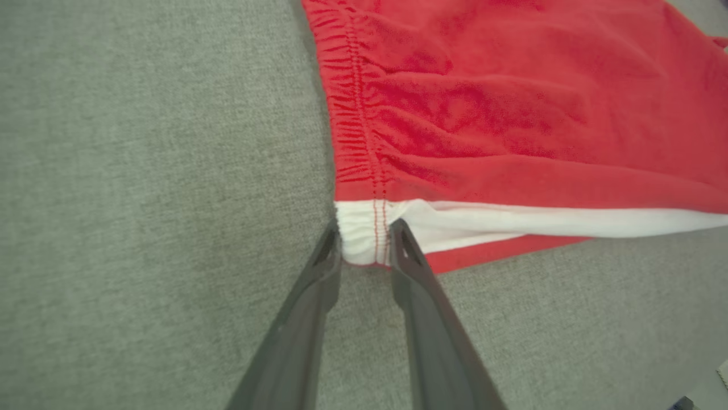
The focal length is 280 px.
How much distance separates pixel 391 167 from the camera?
3.93 inches

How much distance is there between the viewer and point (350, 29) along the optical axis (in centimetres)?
10.6

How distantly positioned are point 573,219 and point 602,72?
0.08 meters

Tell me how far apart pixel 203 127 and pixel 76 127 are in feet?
0.14

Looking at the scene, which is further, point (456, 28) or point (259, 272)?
point (456, 28)

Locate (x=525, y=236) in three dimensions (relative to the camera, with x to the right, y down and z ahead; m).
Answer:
(0.067, 0.017, 0.112)

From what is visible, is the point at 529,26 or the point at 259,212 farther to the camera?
the point at 529,26

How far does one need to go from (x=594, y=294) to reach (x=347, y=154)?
121 millimetres

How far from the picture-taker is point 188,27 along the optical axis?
0.10 meters

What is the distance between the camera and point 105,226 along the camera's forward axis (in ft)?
0.28

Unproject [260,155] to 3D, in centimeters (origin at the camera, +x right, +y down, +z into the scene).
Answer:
(-3.6, -1.4, 9.9)

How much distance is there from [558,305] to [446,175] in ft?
0.24

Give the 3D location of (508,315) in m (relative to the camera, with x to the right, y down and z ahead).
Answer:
(0.057, 0.047, 0.106)

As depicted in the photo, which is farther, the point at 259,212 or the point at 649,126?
the point at 649,126

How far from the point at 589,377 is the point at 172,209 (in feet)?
0.57

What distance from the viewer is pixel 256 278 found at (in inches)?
3.59

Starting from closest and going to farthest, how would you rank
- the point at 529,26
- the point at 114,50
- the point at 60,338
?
the point at 60,338
the point at 114,50
the point at 529,26

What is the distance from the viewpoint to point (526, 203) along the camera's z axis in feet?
0.36

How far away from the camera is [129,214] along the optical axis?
8.8 cm

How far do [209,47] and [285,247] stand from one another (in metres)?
0.08

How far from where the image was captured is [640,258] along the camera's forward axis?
123mm

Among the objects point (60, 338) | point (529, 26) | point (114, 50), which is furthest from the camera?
point (529, 26)

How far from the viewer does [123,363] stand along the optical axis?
8.1cm
